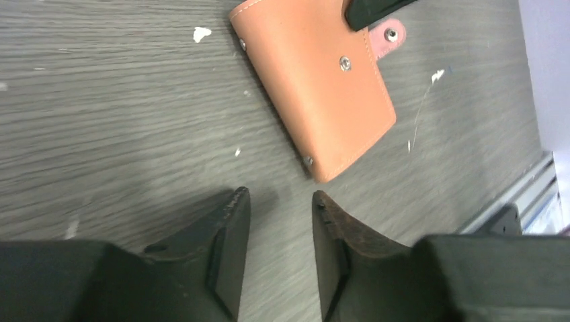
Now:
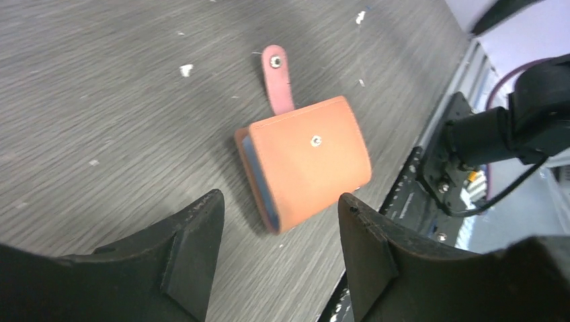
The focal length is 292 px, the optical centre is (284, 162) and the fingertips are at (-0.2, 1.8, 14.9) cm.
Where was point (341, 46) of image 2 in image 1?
[403, 95]
